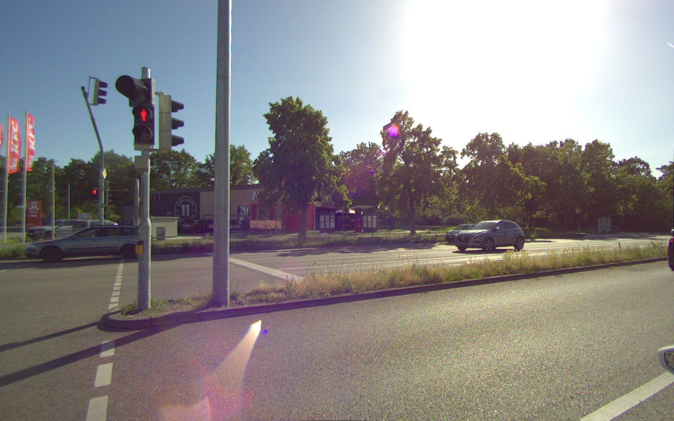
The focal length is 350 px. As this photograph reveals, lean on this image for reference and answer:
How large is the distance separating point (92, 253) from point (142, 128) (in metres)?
12.9

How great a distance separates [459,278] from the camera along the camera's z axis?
24.7 ft

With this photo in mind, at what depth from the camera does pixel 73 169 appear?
66.1 m

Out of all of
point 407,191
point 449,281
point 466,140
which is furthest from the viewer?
point 466,140

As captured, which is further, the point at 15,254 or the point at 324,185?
the point at 324,185

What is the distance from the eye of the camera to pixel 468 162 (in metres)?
41.0

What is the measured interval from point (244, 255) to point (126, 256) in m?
5.28

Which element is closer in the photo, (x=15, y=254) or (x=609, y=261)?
(x=609, y=261)

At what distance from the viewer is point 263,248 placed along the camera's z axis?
19818 mm

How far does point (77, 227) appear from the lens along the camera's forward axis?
27313 millimetres

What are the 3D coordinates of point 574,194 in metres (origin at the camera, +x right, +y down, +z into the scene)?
(30.96, -2.32, 45.63)

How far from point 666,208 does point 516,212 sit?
76.1 feet

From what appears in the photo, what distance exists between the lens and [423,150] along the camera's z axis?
3365 cm

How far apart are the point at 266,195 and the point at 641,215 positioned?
65525mm

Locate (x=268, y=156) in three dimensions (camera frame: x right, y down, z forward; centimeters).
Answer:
(-583, -439, 2816)

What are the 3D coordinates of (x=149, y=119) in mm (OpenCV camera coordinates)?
(-2772, -1314, 5036)

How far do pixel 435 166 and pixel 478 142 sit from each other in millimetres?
7918

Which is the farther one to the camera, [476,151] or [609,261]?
[476,151]

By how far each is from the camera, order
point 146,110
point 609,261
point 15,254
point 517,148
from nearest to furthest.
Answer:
point 146,110 < point 609,261 < point 15,254 < point 517,148

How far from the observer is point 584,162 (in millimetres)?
53001

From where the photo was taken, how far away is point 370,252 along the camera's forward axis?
1632cm

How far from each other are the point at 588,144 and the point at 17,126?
2658 inches

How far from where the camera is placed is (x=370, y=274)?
6.97m
